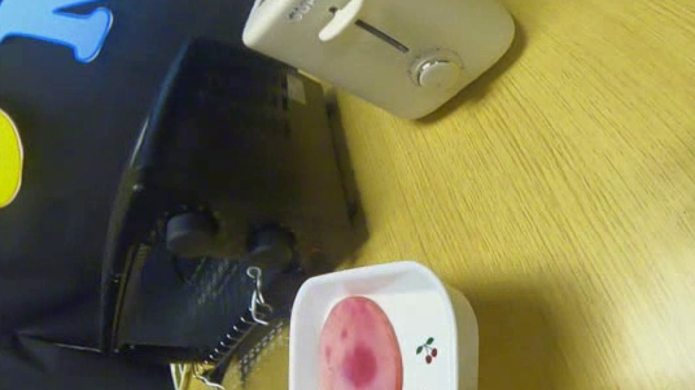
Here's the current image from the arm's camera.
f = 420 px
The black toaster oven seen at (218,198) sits 281 mm from the camera.
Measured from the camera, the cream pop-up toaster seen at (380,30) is 256 mm away.
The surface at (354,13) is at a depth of 236 mm.
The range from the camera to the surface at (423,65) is 280 mm.
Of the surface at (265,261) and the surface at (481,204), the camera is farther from the surface at (265,261).
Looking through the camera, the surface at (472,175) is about 290 mm away.
